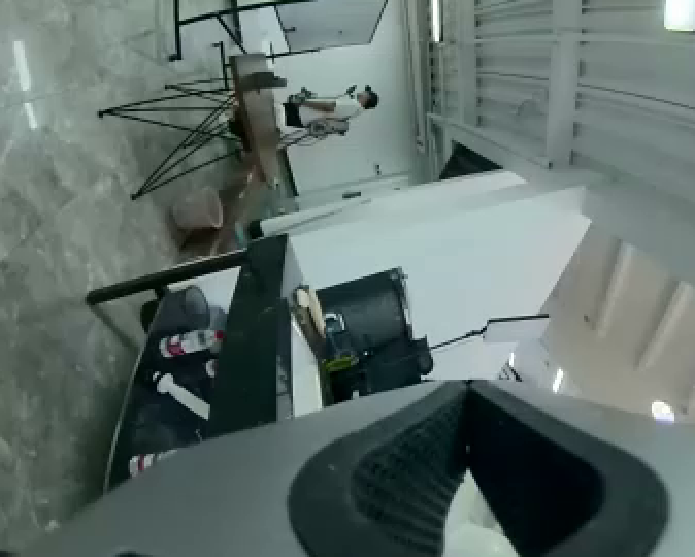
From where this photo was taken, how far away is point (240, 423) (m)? 0.64 m
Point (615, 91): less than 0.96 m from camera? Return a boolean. False
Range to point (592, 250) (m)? 5.54 m
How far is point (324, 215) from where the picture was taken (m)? 2.68 m
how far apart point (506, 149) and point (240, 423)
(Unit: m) 2.96 m
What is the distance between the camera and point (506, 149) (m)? 2.52 m
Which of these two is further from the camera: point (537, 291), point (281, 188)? Point (281, 188)
